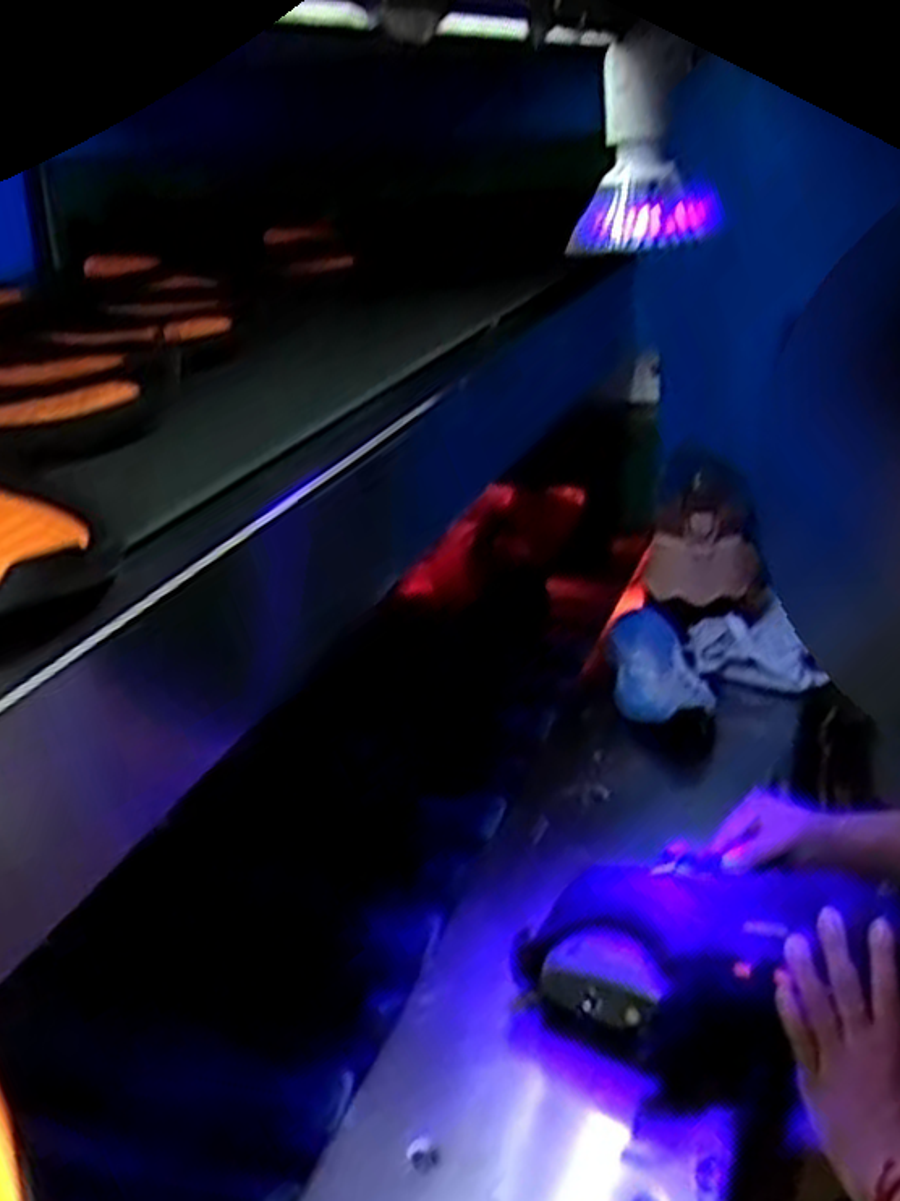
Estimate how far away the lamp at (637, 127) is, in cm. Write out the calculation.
Edges: (663, 30), (619, 254)
Physical span ≈ 12.1 cm
Span in the image = √((663 - 619)² + (254 - 30)²) = 228 px
Focal length ≈ 1240 px
Depth = focal length · physical span / span in the image = 1240 · 12.1 / 228 = 65.8 cm
